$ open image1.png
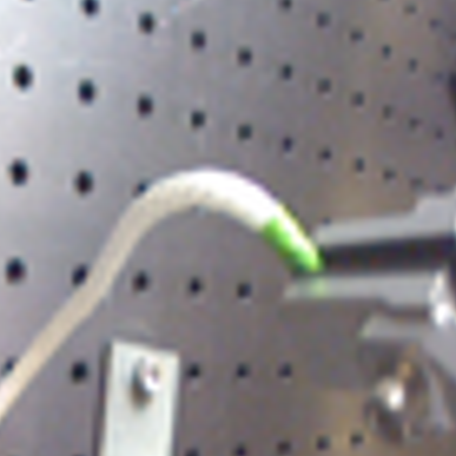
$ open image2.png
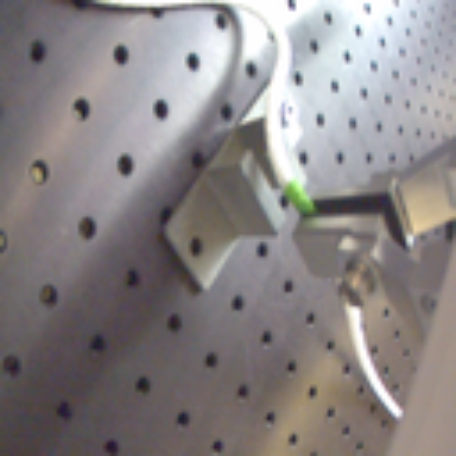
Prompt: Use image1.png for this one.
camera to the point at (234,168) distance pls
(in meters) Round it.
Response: About 0.28 metres

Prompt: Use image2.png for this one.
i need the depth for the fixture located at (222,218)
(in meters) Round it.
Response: About 0.17 metres

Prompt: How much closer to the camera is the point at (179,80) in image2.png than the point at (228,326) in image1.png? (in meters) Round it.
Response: 0.11 metres

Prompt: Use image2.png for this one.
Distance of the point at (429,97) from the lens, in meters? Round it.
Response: About 0.31 metres

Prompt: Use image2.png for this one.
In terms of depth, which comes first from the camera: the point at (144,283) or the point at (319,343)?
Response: The point at (144,283)

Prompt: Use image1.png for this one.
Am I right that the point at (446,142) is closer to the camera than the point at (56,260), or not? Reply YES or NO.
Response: NO

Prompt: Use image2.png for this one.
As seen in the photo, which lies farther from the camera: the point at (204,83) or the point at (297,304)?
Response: The point at (297,304)

